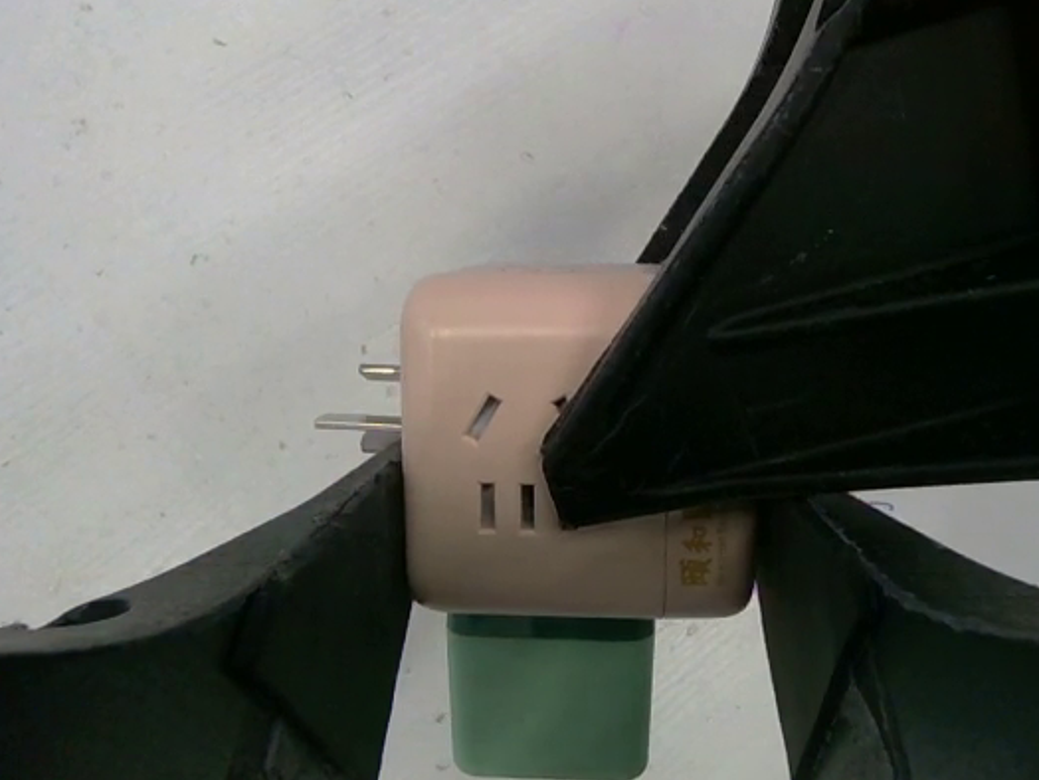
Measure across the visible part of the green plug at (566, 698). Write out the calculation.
True size ≈ 3.9 cm
Edges: (449, 695), (649, 701)
Apparent size = √((649 - 449)² + (701 - 695)²) = 200 px
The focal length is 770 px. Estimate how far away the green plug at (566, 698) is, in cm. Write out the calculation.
Distance = focal length · true size / apparent size = 770 · 3.9 / 200 = 15.0 cm
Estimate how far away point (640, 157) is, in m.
0.326
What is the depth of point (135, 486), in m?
0.264
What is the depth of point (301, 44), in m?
0.309
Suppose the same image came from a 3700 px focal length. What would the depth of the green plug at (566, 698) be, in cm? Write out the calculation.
Distance = focal length · true size / apparent size = 3700 · 3.9 / 200 = 72.2 cm
